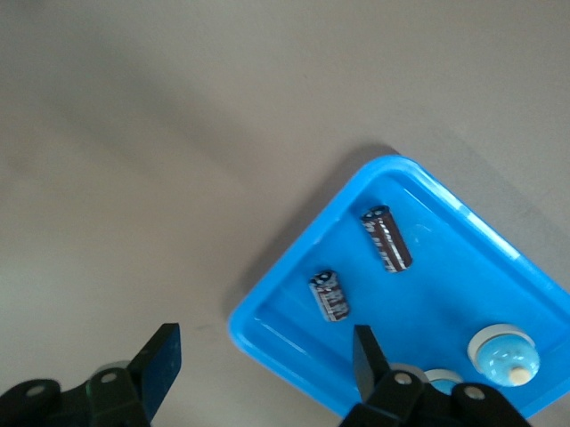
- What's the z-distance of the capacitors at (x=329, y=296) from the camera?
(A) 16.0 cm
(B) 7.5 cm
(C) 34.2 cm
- (C) 34.2 cm
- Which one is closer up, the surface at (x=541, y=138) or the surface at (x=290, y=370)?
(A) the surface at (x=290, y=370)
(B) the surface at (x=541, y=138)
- (B) the surface at (x=541, y=138)
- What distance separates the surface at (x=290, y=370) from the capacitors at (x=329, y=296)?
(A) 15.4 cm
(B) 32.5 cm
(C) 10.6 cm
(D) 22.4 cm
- (C) 10.6 cm
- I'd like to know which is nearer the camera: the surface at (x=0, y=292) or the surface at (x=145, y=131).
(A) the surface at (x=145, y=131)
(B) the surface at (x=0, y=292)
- (A) the surface at (x=145, y=131)
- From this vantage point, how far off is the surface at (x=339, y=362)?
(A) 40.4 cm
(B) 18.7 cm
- (A) 40.4 cm
